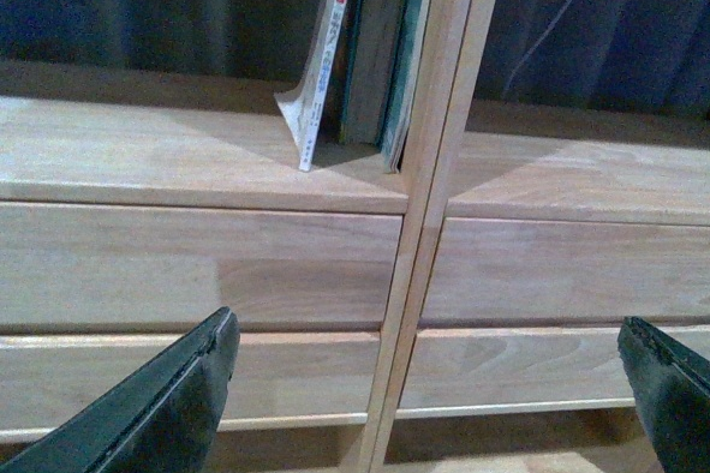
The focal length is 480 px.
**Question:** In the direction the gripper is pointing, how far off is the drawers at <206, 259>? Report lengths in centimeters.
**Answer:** 27.8 cm

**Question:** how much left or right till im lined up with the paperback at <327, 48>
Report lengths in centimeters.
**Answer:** 5.3 cm to the left

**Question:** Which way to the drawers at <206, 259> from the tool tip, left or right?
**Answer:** left

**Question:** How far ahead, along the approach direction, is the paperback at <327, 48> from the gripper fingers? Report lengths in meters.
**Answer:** 0.323 m

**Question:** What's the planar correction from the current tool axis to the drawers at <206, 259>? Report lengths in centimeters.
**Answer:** 16.7 cm to the left and 16.8 cm down

